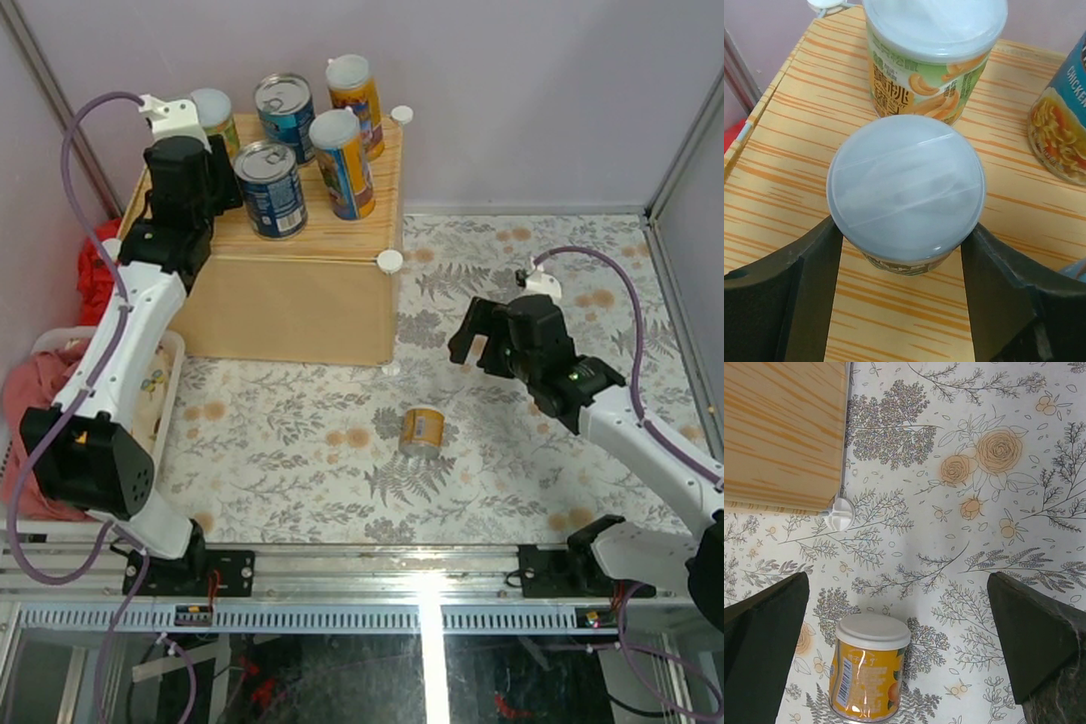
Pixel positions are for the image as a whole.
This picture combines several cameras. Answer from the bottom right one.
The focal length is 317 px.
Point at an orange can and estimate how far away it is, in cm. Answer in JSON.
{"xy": [869, 668], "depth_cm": 25.1}
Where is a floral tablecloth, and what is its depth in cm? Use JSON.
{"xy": [1002, 463], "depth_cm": 27.6}
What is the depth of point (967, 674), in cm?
28.2
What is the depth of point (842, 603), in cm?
33.5
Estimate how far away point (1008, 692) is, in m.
0.269
